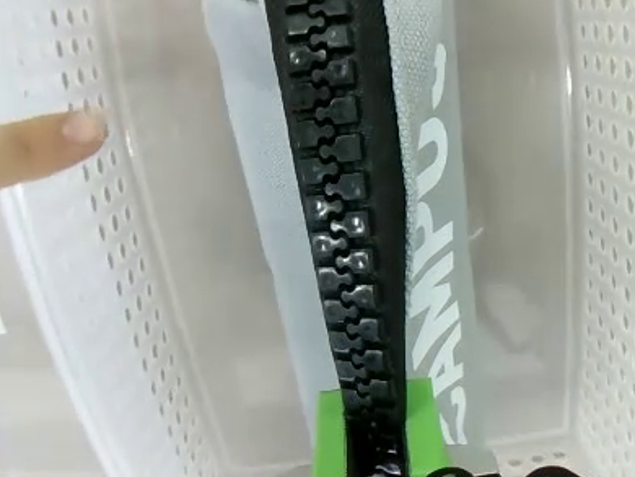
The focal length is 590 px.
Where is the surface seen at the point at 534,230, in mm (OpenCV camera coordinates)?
(93, -4, 243)

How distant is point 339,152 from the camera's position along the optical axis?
4.62 inches

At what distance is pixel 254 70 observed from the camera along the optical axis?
14.6cm

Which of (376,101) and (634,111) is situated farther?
(634,111)

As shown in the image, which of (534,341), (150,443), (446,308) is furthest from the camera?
(534,341)

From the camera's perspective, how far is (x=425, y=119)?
5.41 inches

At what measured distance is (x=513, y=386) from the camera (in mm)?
271

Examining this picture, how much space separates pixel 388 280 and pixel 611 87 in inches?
5.01

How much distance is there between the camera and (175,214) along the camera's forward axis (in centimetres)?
25.4

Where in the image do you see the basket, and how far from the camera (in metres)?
(622, 134), 0.186 metres

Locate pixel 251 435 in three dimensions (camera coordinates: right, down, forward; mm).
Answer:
(-35, 101, 293)

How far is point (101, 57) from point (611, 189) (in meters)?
0.208

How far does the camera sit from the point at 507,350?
26.5 cm

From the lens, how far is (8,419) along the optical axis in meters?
0.306

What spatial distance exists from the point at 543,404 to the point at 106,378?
20.6 centimetres

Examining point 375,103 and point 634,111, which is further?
point 634,111

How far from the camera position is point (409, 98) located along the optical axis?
132 millimetres

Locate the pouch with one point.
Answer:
[404, 101]
